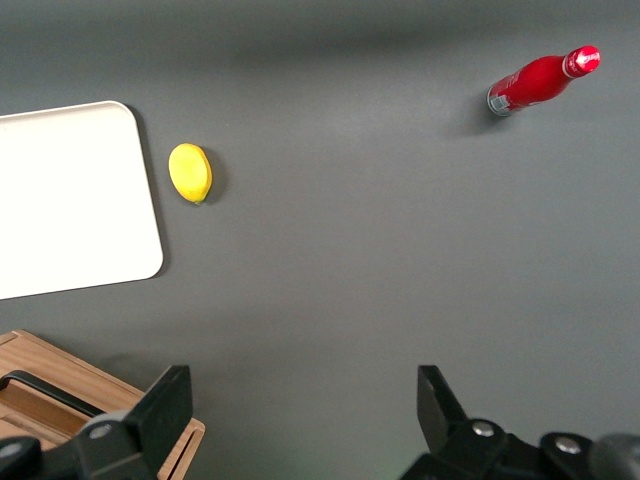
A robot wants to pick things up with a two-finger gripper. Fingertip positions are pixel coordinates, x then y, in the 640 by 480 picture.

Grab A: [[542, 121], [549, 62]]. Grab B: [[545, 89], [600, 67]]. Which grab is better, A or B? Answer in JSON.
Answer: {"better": "B", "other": "slips"}

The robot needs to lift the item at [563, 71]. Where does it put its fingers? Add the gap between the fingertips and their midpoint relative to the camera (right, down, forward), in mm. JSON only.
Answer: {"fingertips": [[562, 96], [569, 35]], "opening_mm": 64, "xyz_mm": [268, -194, 425]}

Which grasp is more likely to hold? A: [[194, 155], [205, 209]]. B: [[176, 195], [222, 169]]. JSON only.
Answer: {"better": "B", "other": "finger_hits_object"}

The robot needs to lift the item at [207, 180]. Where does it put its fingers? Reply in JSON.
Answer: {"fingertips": [[168, 178], [219, 169]]}

